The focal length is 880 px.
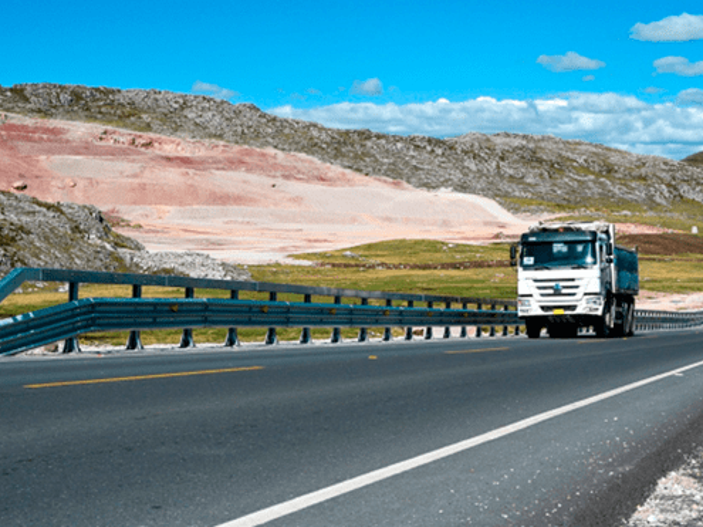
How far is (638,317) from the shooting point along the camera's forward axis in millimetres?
43210

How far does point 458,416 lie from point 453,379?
344 cm

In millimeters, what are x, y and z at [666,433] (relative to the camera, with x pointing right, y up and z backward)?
(3057, -1653, -8436)

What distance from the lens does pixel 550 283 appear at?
2739 cm

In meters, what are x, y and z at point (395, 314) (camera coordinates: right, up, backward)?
(1.20, -1.39, -23.83)

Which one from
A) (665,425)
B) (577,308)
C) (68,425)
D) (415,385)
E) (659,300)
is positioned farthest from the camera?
(659,300)

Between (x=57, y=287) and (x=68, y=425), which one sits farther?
(x=57, y=287)

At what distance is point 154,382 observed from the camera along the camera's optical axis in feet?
34.2

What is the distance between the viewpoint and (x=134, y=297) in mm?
15143

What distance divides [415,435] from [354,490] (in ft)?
7.17

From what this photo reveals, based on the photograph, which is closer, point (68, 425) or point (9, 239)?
point (68, 425)

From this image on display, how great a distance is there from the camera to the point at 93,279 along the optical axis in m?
13.8

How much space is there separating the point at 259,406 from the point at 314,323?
35.0 ft

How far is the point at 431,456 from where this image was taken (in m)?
6.98

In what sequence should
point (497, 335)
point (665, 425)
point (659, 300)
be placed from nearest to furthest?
point (665, 425) → point (497, 335) → point (659, 300)

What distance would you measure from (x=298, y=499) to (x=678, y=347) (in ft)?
64.9

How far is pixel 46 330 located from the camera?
1328 cm

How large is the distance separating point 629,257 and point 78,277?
25316 millimetres

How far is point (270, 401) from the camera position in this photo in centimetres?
945

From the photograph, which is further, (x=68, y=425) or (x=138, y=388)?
(x=138, y=388)

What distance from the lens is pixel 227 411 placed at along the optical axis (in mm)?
8657

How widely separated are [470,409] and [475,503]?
13.3 feet

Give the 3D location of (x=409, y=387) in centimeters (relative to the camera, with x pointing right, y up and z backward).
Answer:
(76, -161, -1137)
